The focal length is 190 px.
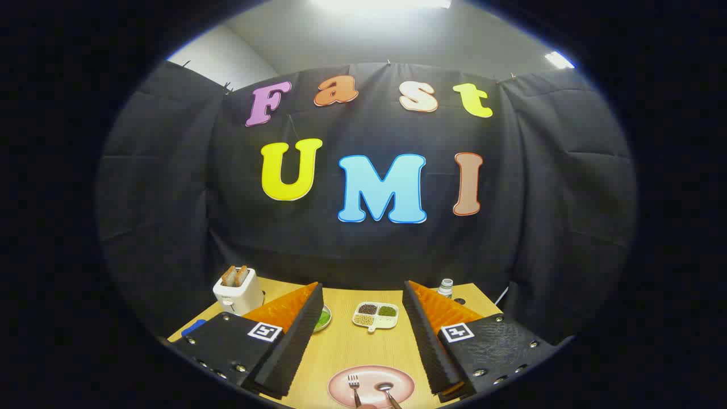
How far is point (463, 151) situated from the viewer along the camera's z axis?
2.244ft

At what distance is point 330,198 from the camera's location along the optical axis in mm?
741

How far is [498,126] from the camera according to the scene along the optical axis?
64.3cm

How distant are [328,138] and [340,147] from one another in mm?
76

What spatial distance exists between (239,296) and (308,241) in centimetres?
42.5

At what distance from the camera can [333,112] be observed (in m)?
0.69

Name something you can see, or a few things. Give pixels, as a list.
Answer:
- bright light [380,4]
- small dish [324,318]

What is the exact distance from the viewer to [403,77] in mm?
641

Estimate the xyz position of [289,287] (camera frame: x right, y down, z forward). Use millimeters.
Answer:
(-370, 410, 761)

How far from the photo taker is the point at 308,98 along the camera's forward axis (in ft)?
2.22

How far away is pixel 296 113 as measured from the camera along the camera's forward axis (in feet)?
2.26

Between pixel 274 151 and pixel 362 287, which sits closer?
pixel 274 151

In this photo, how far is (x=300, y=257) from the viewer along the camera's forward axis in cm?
78.7

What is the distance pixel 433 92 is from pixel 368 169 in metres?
0.54

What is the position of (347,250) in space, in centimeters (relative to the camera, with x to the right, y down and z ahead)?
(-8.3, 18.4, 77.0)

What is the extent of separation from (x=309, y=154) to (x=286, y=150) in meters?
0.11
